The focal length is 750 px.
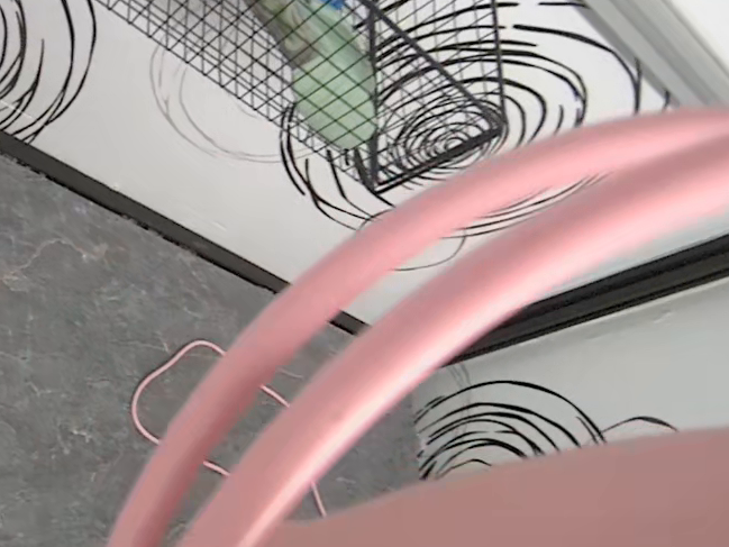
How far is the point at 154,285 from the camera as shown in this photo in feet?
2.419

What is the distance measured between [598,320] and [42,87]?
2.253ft

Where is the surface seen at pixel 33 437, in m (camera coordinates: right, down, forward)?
(-0.264, 0.126, 0.565)

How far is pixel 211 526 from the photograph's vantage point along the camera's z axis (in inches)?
2.53

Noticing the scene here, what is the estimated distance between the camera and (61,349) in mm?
617

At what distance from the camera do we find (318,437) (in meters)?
0.065

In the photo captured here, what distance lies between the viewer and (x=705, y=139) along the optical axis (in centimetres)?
7.6

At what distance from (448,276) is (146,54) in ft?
2.090

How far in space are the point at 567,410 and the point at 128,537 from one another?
963 mm

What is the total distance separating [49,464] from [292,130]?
373mm

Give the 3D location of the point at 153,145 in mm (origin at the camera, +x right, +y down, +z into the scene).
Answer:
(-204, -119, 731)

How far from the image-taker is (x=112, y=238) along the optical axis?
2.339 ft

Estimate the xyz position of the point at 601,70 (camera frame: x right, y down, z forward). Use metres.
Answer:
(0.174, -0.151, 0.735)

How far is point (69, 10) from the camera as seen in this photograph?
597 mm

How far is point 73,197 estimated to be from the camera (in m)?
0.689

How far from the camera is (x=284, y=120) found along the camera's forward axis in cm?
73.6
